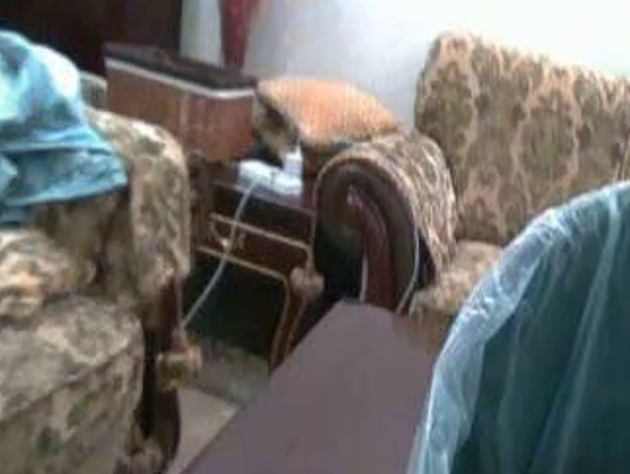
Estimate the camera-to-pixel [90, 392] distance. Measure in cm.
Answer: I'd say 117 cm.
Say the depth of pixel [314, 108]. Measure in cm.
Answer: I'd say 230 cm.
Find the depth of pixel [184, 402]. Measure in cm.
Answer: Its depth is about 203 cm.
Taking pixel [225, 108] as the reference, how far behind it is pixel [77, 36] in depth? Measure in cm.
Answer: About 53 cm further away.
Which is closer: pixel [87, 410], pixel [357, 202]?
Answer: Should be pixel [87, 410].
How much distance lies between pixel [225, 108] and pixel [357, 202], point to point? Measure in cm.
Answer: They're about 59 cm apart.
